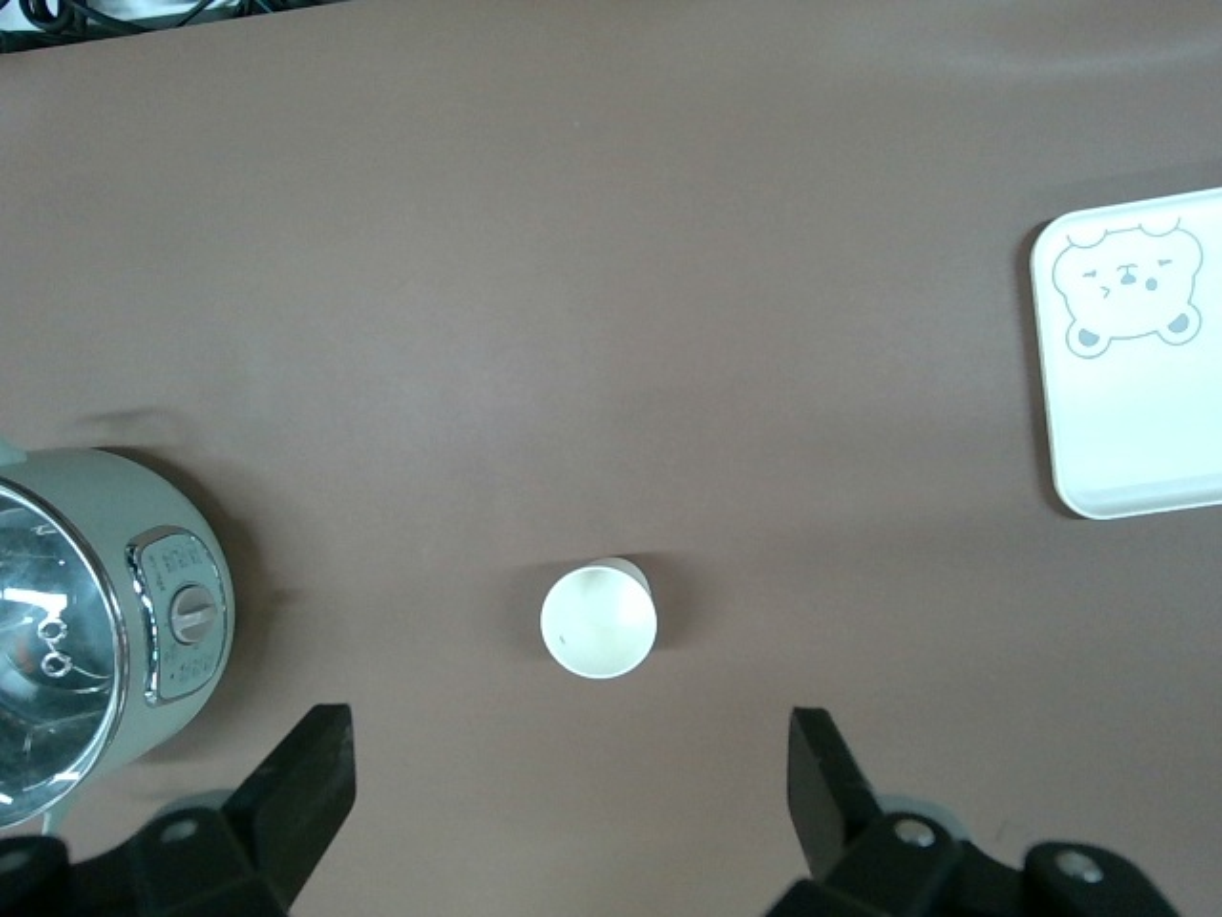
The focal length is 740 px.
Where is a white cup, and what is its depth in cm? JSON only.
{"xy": [600, 619], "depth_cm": 52.0}
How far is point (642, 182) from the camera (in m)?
0.547
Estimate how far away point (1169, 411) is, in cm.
53.0
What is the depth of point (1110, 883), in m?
0.093
